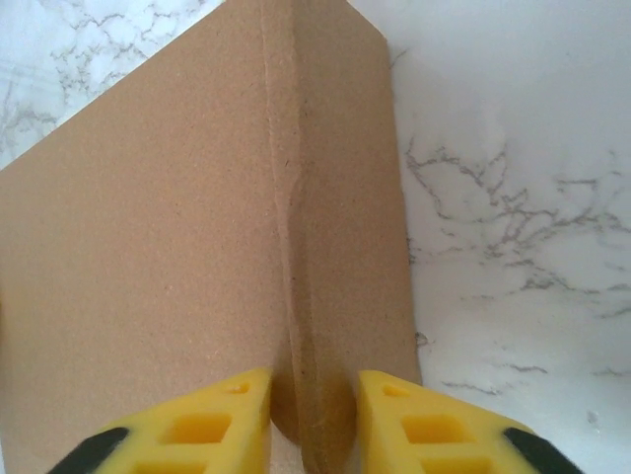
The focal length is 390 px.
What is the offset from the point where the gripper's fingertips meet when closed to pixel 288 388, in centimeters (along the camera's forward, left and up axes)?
(0.6, 0.8, -0.2)

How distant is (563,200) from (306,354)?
7.5cm

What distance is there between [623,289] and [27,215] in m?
0.278

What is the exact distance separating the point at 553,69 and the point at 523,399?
0.087 metres

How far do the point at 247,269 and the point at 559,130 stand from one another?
0.091 meters

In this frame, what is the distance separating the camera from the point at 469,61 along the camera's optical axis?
0.364ft

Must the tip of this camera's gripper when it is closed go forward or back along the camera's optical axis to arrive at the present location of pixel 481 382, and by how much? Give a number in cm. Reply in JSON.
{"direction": "forward", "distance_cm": 1.8}

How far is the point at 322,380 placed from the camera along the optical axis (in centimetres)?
8.7

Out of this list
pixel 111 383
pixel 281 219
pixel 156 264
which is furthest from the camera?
pixel 111 383

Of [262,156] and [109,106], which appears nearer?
[262,156]

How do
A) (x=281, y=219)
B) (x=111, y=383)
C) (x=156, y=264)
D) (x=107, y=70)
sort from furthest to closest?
1. (x=107, y=70)
2. (x=111, y=383)
3. (x=156, y=264)
4. (x=281, y=219)

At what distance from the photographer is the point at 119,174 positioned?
15.8cm

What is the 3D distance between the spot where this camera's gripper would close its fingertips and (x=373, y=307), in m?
0.027

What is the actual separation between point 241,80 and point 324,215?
0.050 m

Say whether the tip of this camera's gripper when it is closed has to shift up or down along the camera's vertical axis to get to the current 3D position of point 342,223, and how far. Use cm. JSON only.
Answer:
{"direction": "up", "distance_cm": 4.0}

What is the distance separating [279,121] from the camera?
0.091 m

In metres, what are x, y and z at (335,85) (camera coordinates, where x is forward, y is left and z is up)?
(0.103, -0.005, 0.041)

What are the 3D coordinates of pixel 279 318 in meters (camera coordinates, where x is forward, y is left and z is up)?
(0.105, 0.010, -0.021)

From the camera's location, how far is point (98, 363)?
0.577 feet

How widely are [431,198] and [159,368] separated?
0.115 m

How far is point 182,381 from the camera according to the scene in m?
0.135

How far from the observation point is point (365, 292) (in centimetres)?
10.5

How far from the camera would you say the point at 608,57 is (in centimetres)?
9.1

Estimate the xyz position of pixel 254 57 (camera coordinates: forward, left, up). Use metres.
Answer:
(0.107, 0.017, 0.051)

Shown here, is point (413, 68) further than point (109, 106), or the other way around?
point (109, 106)

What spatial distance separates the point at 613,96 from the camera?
0.299 ft

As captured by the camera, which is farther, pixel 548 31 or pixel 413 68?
pixel 413 68
